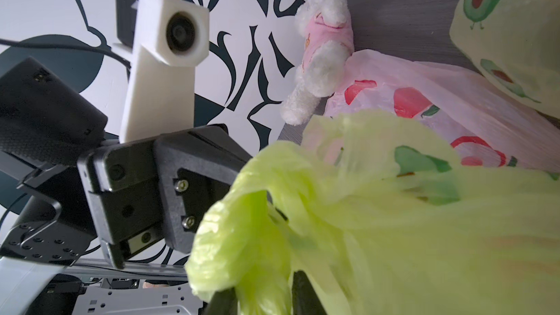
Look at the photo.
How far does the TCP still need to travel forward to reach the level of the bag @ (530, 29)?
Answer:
3.6 in
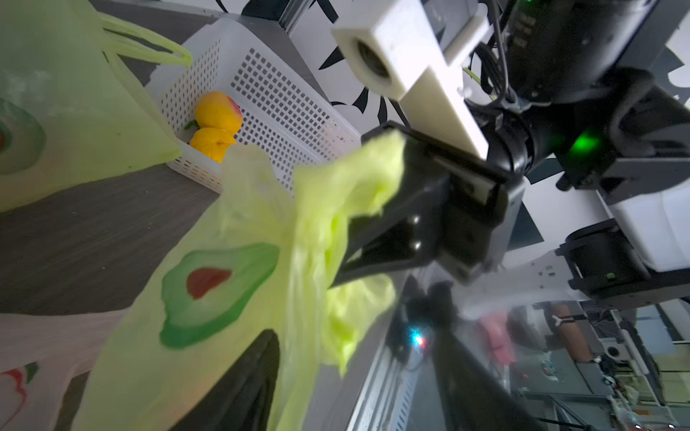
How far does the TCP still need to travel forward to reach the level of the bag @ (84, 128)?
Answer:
3.9 in
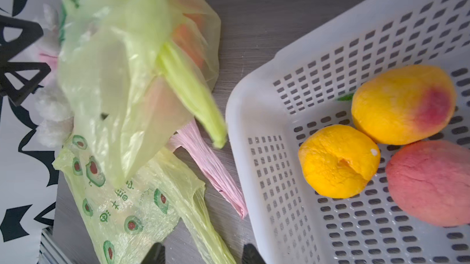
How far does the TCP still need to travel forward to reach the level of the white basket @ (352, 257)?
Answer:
3.2 in
